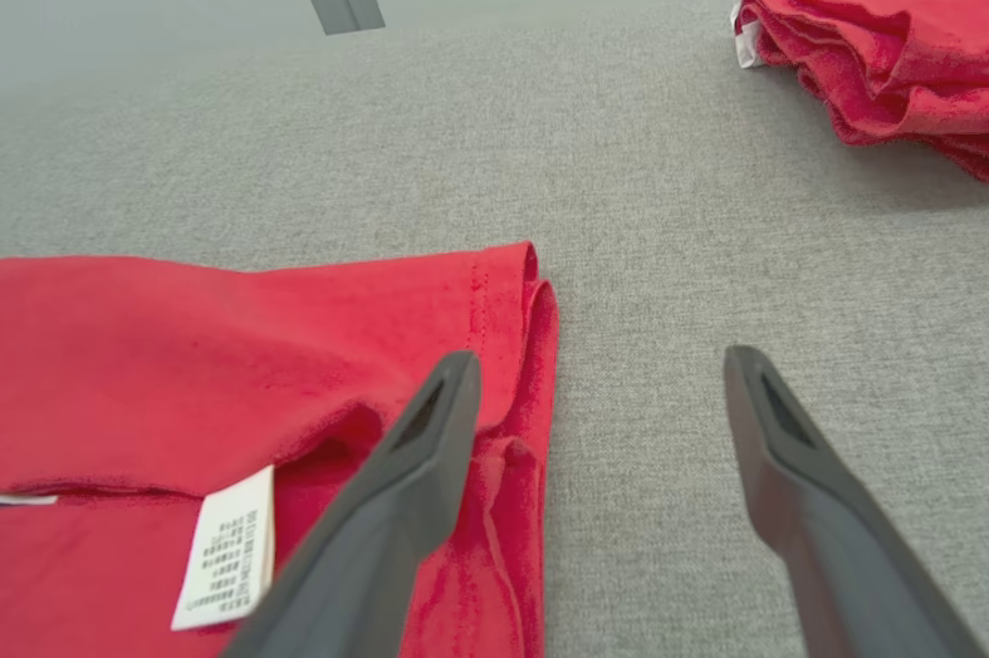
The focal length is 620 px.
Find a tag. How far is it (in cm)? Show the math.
Pixel: (226, 546)
Edges: (215, 625), (253, 475)
Size in the image = sqrt((253 - 215)^2 + (625 - 475)^2) = 155 px
Real size: about 3.5 cm
Depth = focal length * real size / size in the image = 620 * 3.5 / 155 = 14.0 cm
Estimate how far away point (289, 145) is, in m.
0.286
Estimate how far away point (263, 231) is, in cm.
24.3
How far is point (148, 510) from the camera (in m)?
0.157
